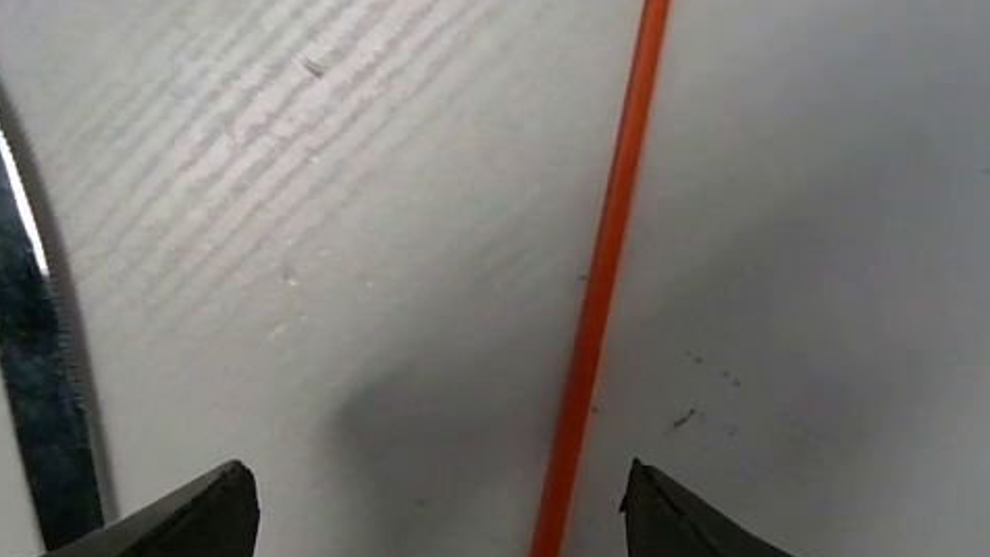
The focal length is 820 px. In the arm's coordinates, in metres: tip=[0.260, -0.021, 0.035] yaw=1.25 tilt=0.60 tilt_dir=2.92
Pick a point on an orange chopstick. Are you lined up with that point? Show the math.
Orange chopstick: pixel (568, 435)
Spot straight below the gripper: (454, 434)
Error right in the image ≈ 0.025 m
Error up in the image ≈ 0.001 m
Image right, in the arm's axes = (cos(yaw), sin(yaw)) = (cos(1.25), sin(1.25)) = (0.315, 0.949)
Image up, in the arm's axes = (-sin(yaw), cos(yaw)) = (-0.949, 0.315)
Move = error right × image right + error up × image up = 0.025 × (0.315, 0.949) + 0.001 × (-0.949, 0.315) = (0.007, 0.024) m
New position = tip + move = (0.260, -0.021) + (0.007, 0.024) = (0.267, 0.003) m
Distance to move = √(0.007² + 0.024²) = 0.025 m
Lined up (within 0.02 m)? 0.025 ≥ 0.02, so no
